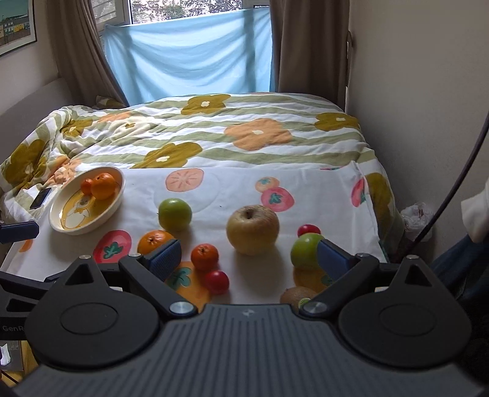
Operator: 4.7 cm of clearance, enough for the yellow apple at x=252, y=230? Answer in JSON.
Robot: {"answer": false}
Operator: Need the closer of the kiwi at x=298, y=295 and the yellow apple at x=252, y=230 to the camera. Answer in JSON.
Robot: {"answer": "kiwi"}
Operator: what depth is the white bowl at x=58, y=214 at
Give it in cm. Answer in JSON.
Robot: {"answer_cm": 36.3}
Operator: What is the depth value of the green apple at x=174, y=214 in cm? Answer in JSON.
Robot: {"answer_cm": 33.1}
